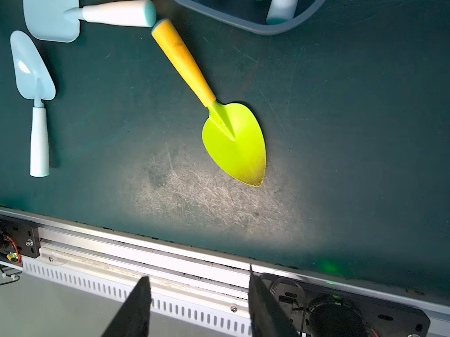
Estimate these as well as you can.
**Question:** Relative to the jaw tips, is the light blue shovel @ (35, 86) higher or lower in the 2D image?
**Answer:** Higher.

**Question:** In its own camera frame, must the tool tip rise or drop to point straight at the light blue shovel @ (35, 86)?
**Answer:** up

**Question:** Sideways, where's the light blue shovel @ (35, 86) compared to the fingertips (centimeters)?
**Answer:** left 25.0

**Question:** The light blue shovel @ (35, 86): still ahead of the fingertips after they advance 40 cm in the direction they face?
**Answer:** No.

